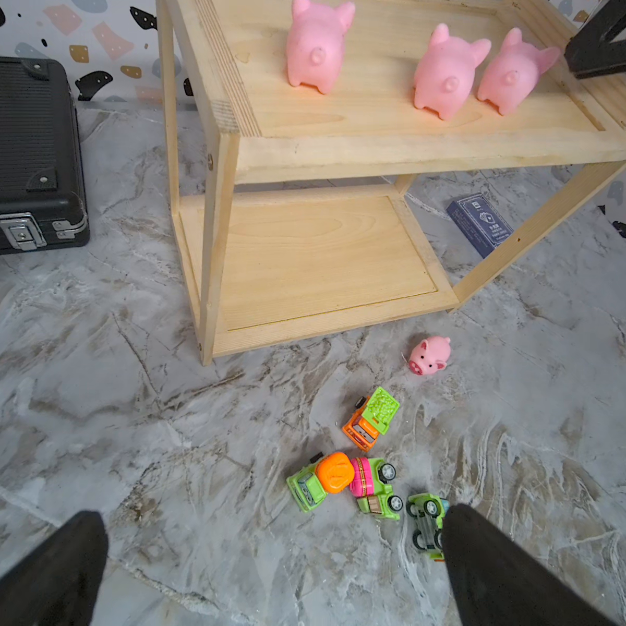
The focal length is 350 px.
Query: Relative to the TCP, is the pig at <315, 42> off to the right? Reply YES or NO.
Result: YES
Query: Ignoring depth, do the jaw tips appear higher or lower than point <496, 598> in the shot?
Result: higher
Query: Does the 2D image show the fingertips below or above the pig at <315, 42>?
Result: below
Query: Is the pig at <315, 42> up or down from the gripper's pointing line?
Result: up
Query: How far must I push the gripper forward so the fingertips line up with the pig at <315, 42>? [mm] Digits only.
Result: 150
